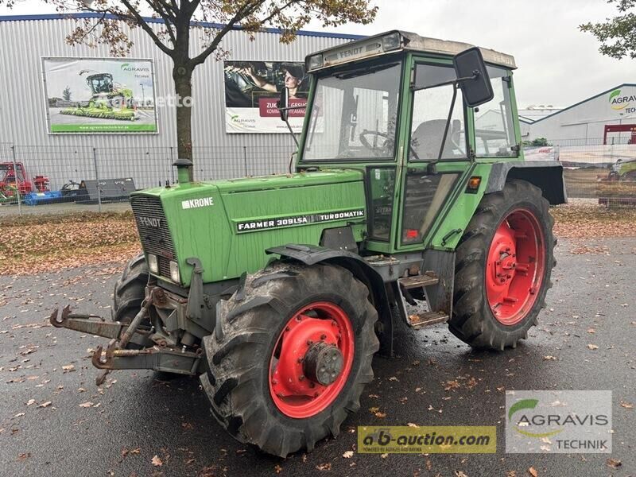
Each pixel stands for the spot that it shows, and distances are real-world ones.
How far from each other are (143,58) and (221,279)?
18386mm

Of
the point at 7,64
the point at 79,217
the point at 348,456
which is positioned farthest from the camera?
the point at 7,64

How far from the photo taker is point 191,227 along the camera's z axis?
3.40 metres

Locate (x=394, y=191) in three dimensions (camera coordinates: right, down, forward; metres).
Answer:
(0.61, -0.37, 3.96)

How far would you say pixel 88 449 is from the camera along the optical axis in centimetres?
322

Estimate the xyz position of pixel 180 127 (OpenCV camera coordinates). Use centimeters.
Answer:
(-322, -259, 1152)

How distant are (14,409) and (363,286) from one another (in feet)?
9.33

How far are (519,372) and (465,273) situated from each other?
953mm

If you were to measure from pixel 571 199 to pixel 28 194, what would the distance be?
1800 cm

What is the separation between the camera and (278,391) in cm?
315

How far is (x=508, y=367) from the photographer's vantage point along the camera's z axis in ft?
14.0

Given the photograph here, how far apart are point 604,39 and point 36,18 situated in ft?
66.4

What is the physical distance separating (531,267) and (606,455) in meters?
2.29

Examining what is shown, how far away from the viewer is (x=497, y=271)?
4699 millimetres

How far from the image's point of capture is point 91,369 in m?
4.48

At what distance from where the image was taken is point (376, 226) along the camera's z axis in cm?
414

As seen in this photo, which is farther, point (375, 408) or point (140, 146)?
point (140, 146)

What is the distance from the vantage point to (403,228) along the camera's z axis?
4094 millimetres

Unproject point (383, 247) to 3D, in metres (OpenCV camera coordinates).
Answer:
(0.54, 0.08, 4.07)

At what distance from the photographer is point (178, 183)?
3.72 meters

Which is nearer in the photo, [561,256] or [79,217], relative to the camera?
[561,256]

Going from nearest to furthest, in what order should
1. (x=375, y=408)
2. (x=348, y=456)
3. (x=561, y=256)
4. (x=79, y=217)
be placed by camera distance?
(x=348, y=456) < (x=375, y=408) < (x=561, y=256) < (x=79, y=217)

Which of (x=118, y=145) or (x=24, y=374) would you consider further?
(x=118, y=145)
